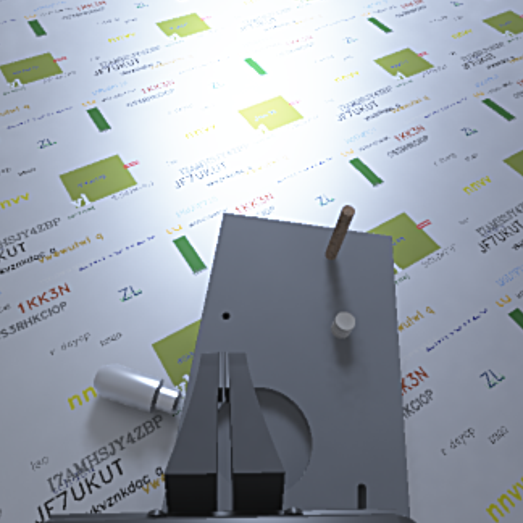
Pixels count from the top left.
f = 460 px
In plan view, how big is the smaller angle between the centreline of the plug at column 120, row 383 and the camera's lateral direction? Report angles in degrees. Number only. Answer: 15
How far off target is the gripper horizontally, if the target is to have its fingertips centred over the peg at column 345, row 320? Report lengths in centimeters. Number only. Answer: 8.2
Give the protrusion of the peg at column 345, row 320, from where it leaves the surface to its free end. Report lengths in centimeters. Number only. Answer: 1.1
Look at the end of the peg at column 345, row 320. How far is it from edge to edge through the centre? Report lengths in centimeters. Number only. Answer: 1.1
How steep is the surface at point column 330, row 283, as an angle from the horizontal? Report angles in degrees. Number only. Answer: 0
